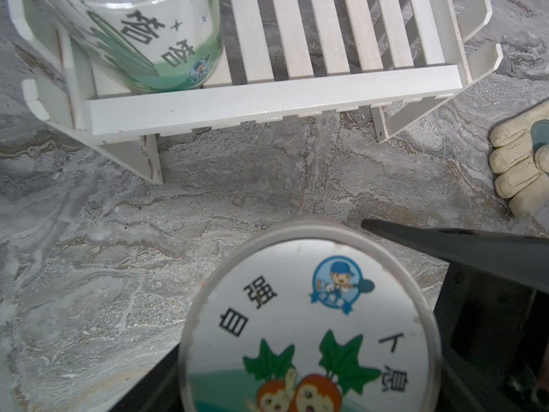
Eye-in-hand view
Which ways, and how much each, should the gripper shift so its fingertips land on the seed container at pixel (309, 337)?
a. 0.001 m left, 0.022 m up, 0.010 m back b. 0.001 m left, 0.022 m down, 0.010 m back
a
